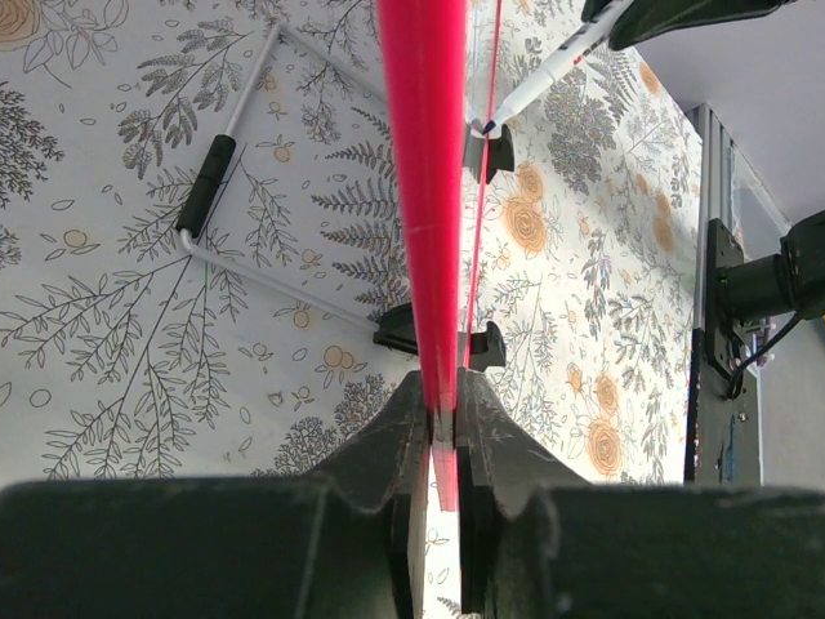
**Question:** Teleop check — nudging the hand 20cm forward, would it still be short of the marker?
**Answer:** no

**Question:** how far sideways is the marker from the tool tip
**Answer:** Roughly 5.4cm right for the marker.

